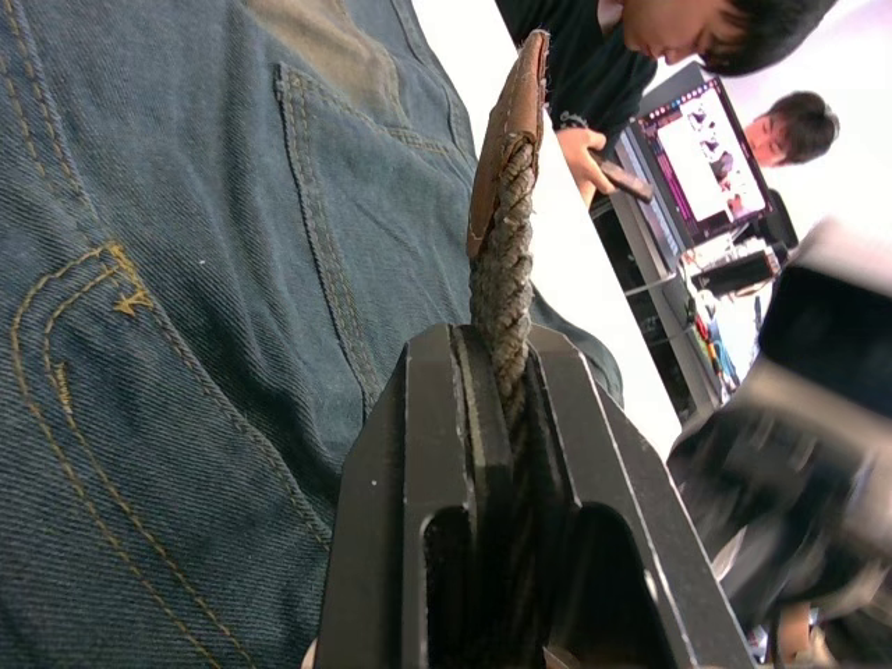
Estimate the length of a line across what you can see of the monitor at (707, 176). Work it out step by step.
Real size ≈ 34.0 cm
Edge pixels: (673, 99), (731, 228)
Size in the image = sqrt((731 - 673)^2 + (228 - 99)^2) = 141 px
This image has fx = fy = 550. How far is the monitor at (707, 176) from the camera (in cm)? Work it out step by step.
Depth = focal length * real size / size in the image = 550 * 34.0 / 141 = 132.6 cm
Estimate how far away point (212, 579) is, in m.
0.125
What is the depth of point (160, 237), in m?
0.147
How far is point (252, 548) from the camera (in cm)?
13.5
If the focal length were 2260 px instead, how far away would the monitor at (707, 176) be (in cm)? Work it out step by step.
Depth = focal length * real size / size in the image = 2260 * 34.0 / 141 = 545.0 cm
